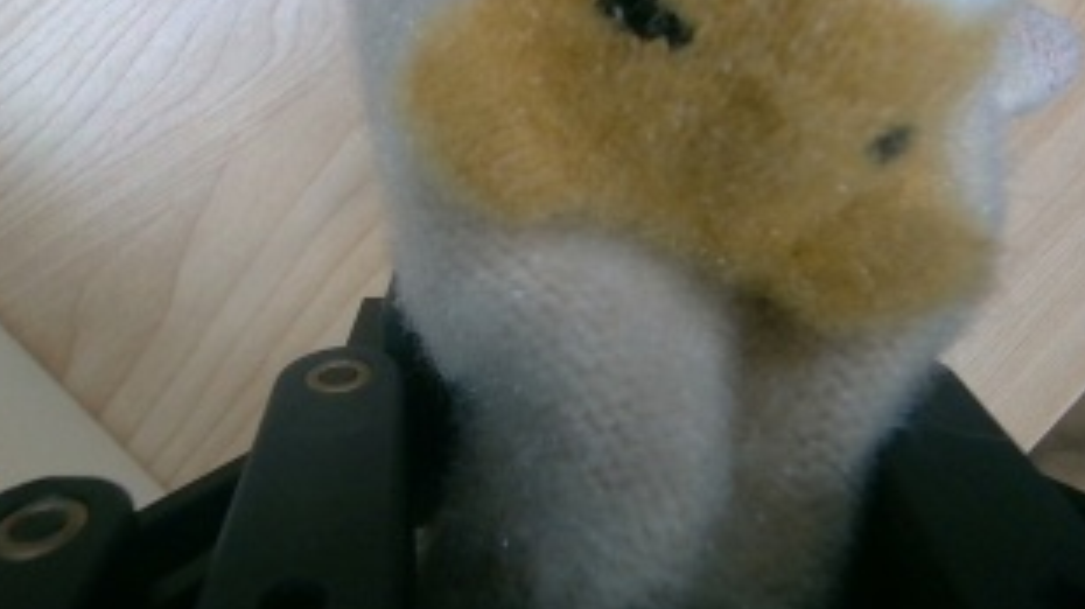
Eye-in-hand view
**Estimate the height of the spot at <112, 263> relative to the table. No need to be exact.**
approximately 0 inches

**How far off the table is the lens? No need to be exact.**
approximately 9 inches

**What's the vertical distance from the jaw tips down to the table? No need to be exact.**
approximately 5 inches

